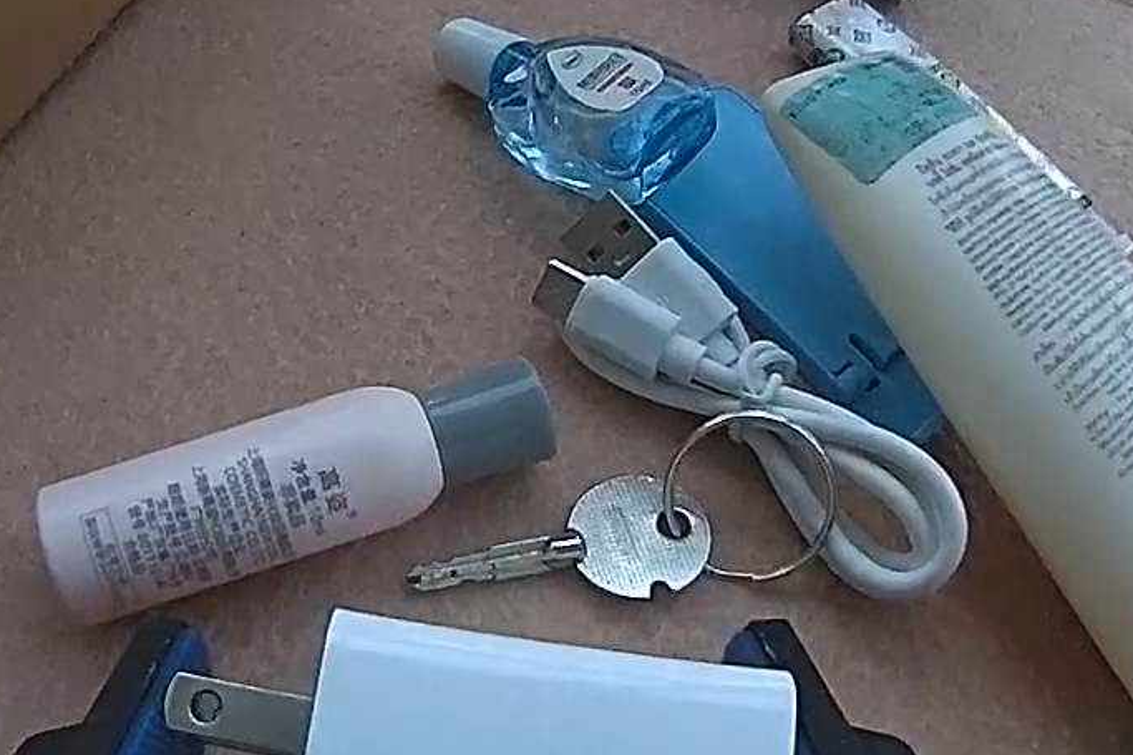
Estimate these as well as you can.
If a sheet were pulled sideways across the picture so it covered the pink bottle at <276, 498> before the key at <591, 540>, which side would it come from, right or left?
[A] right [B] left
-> [B]
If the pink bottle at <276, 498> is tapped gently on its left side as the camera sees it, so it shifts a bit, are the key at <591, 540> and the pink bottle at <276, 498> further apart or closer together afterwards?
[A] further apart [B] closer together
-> [B]
